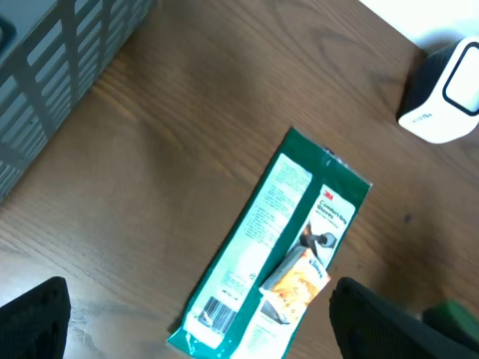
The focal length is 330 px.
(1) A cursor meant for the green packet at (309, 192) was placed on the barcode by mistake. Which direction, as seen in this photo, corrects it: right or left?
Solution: right
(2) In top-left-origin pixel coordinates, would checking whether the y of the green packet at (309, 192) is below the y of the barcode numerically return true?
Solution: yes
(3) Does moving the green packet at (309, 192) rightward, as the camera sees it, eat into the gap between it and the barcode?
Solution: no
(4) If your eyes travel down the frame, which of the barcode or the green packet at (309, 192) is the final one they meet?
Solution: the barcode
